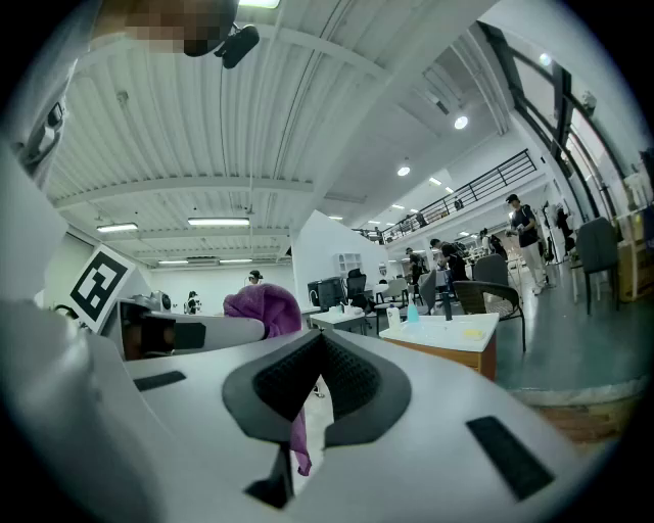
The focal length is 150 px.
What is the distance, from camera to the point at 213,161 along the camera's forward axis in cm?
158.7

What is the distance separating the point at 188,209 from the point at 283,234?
7.432ft

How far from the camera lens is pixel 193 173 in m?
1.637

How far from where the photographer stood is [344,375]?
0.077m

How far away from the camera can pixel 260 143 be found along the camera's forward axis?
59.71 inches

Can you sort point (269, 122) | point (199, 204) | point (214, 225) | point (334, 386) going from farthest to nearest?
point (214, 225), point (199, 204), point (269, 122), point (334, 386)

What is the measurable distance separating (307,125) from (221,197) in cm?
189.6

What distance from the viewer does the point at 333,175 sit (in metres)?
1.967

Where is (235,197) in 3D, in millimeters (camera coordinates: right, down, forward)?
(-1556, -1024, 2403)

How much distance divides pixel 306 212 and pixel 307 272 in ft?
4.779

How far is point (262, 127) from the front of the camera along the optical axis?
1322mm

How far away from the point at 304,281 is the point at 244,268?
235.2 centimetres

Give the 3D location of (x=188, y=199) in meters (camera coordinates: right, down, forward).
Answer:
(-2.377, -0.986, 2.098)

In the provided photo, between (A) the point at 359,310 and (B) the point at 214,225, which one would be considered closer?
(A) the point at 359,310

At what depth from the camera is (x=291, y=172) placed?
2.107m

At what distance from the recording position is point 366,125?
123.1cm

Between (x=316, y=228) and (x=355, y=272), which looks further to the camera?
(x=316, y=228)
